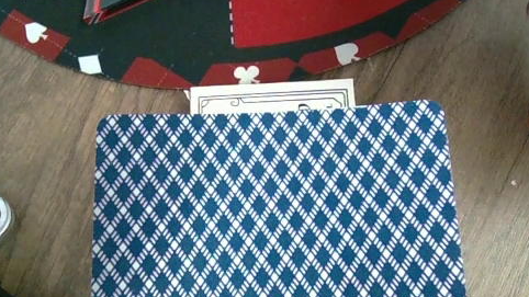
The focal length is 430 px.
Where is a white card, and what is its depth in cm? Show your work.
Position in the image: (272, 96)
Opposite edges: (190, 102), (354, 93)
Size in the image = sqrt((354 - 190)^2 + (102 - 93)^2) = 164 px
True size: about 8.8 cm
Depth = focal length * true size / size in the image = 430 * 8.8 / 164 = 23.1 cm
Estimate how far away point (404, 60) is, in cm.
25.2
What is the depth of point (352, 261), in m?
0.07
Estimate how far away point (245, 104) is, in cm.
23.0
